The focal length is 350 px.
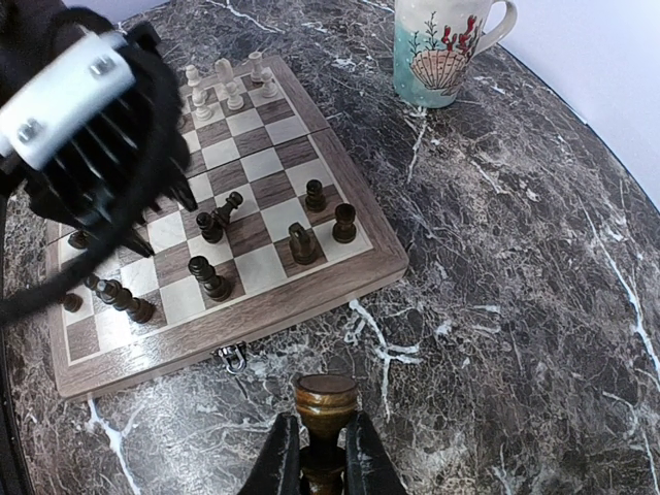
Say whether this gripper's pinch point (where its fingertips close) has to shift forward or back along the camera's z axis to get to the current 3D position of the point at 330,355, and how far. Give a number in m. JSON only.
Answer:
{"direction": "forward", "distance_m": 0.149}

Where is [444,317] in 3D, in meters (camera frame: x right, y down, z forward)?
(0.093, 0.051, 0.251)

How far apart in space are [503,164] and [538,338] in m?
0.17

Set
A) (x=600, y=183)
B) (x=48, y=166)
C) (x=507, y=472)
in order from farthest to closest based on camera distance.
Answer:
(x=600, y=183) → (x=507, y=472) → (x=48, y=166)

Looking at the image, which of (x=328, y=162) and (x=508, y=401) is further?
(x=328, y=162)

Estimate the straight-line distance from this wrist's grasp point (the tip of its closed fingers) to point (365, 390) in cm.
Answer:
14.8

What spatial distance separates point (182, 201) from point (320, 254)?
105mm

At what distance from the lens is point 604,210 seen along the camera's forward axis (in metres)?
0.29

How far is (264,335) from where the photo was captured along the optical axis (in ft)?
0.80

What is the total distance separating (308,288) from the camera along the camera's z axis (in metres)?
0.24

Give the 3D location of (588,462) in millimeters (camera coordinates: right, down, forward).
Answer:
(212, 170, 188)

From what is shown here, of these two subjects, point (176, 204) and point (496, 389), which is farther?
point (176, 204)

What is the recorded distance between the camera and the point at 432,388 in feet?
0.75

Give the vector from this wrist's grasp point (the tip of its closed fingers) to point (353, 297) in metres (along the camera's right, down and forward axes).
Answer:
(0.023, -0.017, 0.157)

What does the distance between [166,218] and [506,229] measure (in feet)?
0.95

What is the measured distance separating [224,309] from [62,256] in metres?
0.17

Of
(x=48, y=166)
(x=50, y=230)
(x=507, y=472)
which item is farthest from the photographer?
(x=50, y=230)

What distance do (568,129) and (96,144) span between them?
45.8cm

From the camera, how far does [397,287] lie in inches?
10.35

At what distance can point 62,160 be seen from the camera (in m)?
0.07

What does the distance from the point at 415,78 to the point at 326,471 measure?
0.34m

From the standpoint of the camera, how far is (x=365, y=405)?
0.23 metres

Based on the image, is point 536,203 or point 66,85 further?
point 536,203

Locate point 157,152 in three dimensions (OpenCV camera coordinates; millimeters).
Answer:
(-37, -22, 73)

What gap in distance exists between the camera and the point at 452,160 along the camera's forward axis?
1.037 feet

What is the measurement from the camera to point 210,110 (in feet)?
1.03

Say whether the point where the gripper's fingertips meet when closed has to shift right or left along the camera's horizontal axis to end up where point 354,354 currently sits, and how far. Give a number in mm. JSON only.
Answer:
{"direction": "right", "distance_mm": 23}
